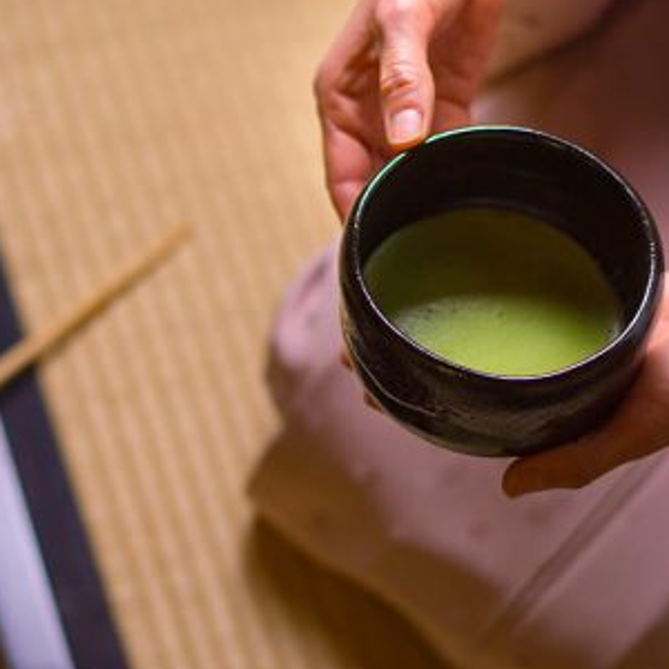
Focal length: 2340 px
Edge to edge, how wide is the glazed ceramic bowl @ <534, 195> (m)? 0.120 m.
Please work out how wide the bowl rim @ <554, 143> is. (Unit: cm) 11.8 cm.
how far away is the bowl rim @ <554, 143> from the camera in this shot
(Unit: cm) 89.7 cm.
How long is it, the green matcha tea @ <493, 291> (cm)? 10.2 cm.
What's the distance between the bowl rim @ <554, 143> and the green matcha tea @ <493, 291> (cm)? 6.7 cm.
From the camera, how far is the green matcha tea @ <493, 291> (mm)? 931 mm.
